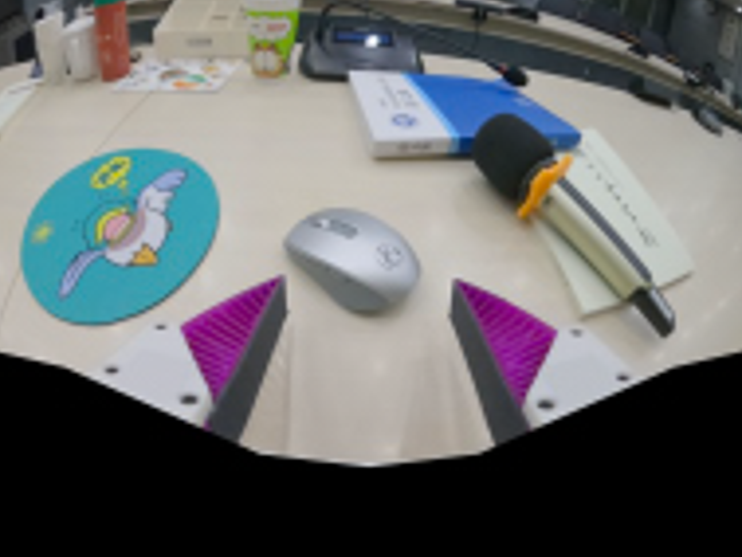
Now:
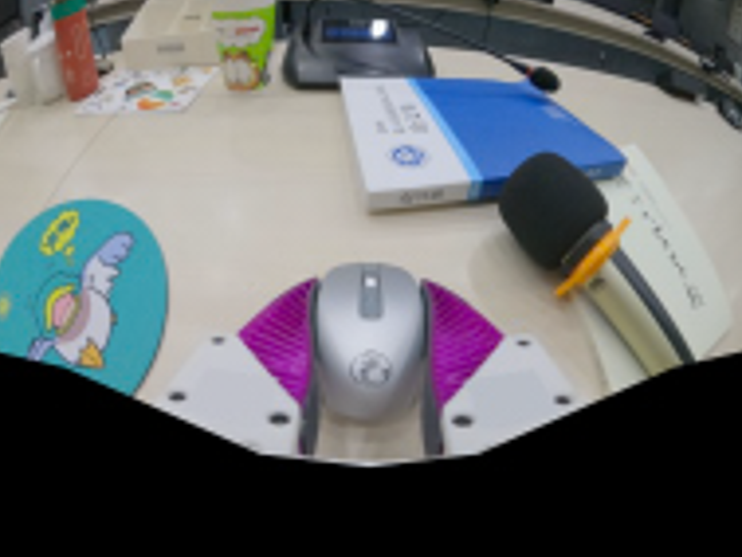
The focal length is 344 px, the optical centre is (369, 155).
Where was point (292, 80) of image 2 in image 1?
[308, 72]
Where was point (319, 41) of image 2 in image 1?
[331, 42]
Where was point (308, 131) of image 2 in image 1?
[324, 107]
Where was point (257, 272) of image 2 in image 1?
[292, 192]
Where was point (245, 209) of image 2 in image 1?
[280, 155]
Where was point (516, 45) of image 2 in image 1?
[504, 62]
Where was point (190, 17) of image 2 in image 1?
[217, 17]
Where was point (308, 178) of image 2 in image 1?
[327, 137]
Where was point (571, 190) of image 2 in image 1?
[523, 135]
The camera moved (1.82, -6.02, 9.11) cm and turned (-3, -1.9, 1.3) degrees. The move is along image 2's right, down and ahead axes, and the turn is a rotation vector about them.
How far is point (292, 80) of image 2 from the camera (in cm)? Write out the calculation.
Match in image 1: (308, 72)
Lens distortion: small
Corrected for the turn = (308, 72) rotated by (3, 1.9, -1.3) degrees = (317, 54)
Parallax in y = 54 - 80 = -26 px
Pixels from centre = 54 - 155 = -101 px
Depth = (focal length · move down - pixels from centre · move ahead) / parallax = (344 · (-6.02) - (-101) · 9.11) / (-26) = (-2070.88 - (-920.11)) / (-26) = -1150.77 / (-26) = 44.3 cm
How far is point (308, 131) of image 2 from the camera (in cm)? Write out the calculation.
Match in image 1: (324, 107)
Lens distortion: small
Corrected for the turn = (324, 107) rotated by (3, 1.9, -1.3) degrees = (334, 90)
Parallax in y = 90 - 131 = -41 px
Pixels from centre = 90 - 155 = -65 px
Depth = (focal length · move down - pixels from centre · move ahead) / parallax = (344 · (-6.02) - (-65) · 9.11) / (-41) = (-2070.88 - (-592.15)) / (-41) = -1478.73 / (-41) = 36.1 cm
